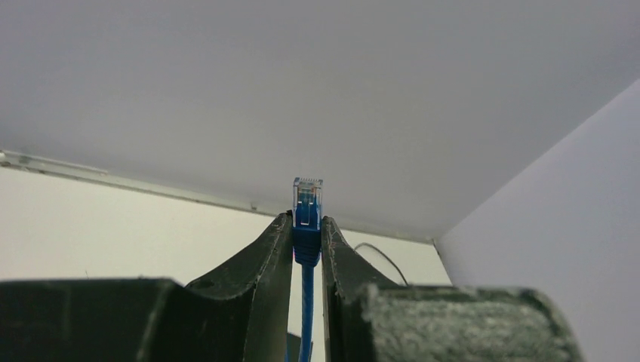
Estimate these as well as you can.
What's the depth to the surface at (x=337, y=208)? (Unit: millimeters)
890

Report the depth value at the surface at (x=361, y=39). (Unit: millimeters)
550

Which one is more distant from the lens: the surface at (x=524, y=231) or the surface at (x=422, y=324)?
surface at (x=524, y=231)

Seen from the camera, which is farther off, the surface at (x=592, y=117) or the surface at (x=246, y=292)?
surface at (x=592, y=117)

Looking at this photo, what's the depth of the surface at (x=108, y=138)? (Unit: millimeters)
623

How long would a straight line from the surface at (x=337, y=208) to the surface at (x=361, y=39) be? (Unit: millimeters)
460

Measure the surface at (x=246, y=292) to the surface at (x=592, y=117), straight line. (Unit: millimeters)
1007

